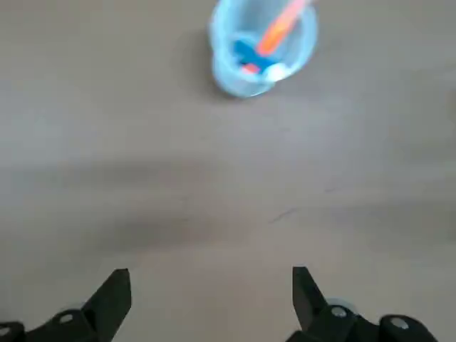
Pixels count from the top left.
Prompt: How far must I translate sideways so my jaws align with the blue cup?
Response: 0.018 metres to the right

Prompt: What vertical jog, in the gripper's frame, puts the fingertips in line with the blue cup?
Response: 0.194 metres up

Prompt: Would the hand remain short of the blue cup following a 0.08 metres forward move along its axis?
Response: yes

